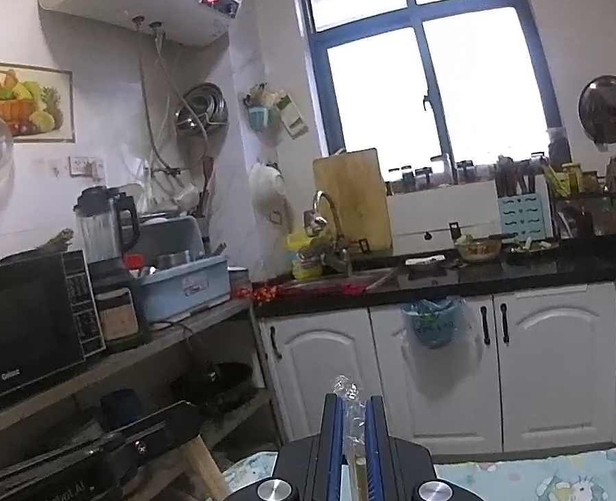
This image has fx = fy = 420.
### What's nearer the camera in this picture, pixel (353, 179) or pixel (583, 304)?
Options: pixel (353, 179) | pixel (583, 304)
pixel (583, 304)

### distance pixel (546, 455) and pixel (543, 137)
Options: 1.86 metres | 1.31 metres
1.31 metres

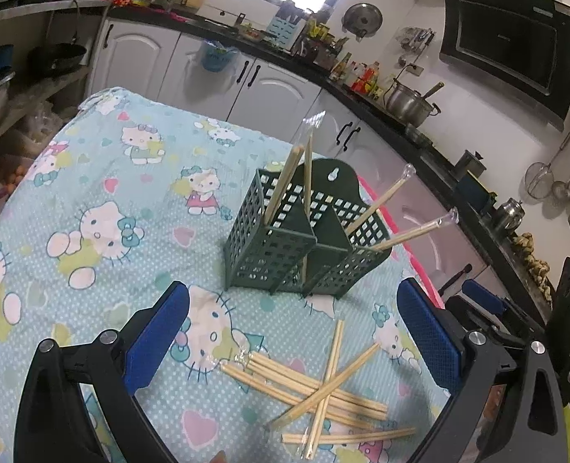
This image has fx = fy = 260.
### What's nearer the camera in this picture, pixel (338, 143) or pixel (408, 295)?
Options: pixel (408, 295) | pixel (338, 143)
pixel (408, 295)

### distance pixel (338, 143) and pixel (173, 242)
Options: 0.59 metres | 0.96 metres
0.96 metres

